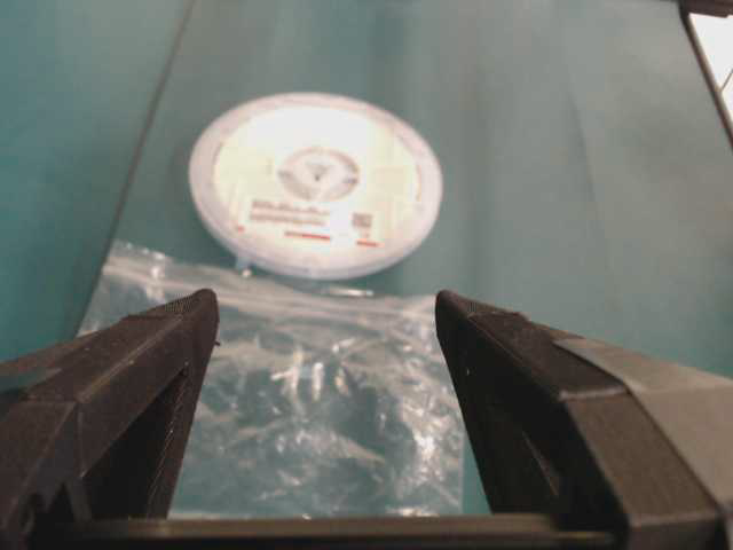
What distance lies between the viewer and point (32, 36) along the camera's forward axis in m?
0.611

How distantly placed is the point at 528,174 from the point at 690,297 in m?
0.148

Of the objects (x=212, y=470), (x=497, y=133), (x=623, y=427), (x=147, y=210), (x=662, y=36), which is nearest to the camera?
(x=623, y=427)

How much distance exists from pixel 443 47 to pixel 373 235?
0.253m

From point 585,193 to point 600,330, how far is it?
0.424 ft

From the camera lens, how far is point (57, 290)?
0.452m

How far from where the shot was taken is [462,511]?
388mm

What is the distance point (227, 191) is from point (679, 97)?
41.9 cm

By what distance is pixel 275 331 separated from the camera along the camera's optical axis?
1.470 feet

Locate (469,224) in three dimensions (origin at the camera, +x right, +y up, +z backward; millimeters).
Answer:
(83, 34, -524)

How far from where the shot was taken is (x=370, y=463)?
1.312 ft

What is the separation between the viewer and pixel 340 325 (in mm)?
456

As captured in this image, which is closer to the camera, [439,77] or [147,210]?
[147,210]

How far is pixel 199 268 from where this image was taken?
47.3 centimetres

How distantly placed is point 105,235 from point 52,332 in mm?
80

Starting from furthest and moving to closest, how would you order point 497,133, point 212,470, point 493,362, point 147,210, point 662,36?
point 662,36 > point 497,133 > point 147,210 > point 212,470 > point 493,362

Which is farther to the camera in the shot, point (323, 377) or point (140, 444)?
point (323, 377)

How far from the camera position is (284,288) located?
18.52 inches

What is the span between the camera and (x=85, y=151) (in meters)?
0.531

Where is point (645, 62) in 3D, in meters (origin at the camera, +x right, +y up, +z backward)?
(0.273, 0.195, -0.679)

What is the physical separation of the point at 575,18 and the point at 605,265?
0.316 m

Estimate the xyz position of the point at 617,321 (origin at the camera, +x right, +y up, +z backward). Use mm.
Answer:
(176, -34, -484)
